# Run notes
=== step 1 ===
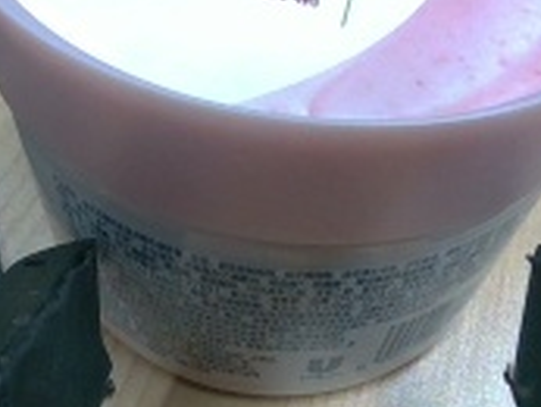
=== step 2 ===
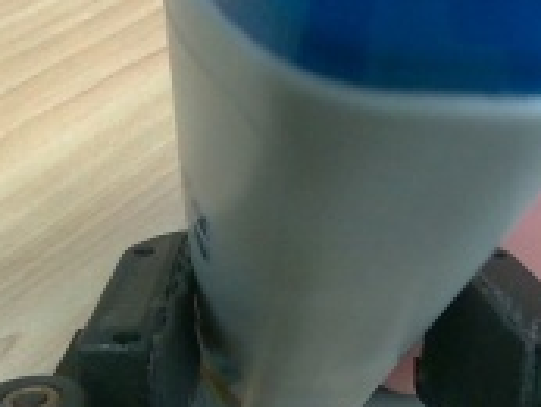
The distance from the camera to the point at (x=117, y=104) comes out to 21.8 centimeters.
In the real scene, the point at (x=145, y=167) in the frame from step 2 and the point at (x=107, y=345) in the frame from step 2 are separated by 13.6 centimeters, point to point.
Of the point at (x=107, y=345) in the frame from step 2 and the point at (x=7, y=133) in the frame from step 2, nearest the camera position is the point at (x=107, y=345) in the frame from step 2.
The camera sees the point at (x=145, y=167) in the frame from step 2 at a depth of 20.7 centimeters.
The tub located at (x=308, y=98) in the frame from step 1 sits 8.5 centimeters from the camera.
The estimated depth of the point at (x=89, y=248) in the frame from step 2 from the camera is 19.3 centimeters.
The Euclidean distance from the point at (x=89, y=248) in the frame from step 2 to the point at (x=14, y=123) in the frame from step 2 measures 5.0 centimeters.
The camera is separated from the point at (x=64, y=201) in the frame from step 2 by 20.0 centimeters.
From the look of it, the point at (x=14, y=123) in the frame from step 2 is 21.2 centimeters from the camera.
